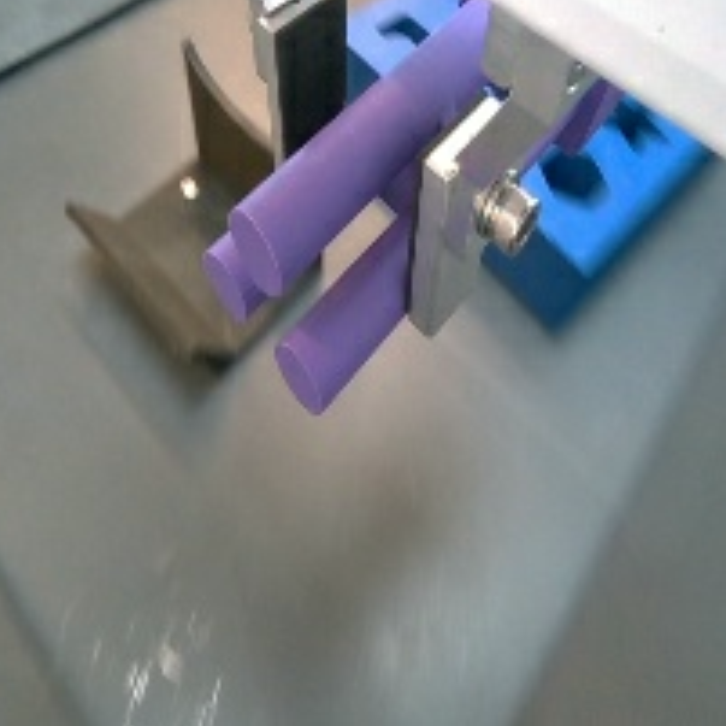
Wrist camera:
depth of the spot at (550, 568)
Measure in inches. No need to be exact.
12 inches
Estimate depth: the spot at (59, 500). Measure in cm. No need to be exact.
29 centimetres
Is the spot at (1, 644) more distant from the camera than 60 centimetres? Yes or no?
No
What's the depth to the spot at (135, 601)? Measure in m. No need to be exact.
0.27 metres
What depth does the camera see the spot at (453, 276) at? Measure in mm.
126 millimetres
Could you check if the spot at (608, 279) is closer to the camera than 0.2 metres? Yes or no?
No
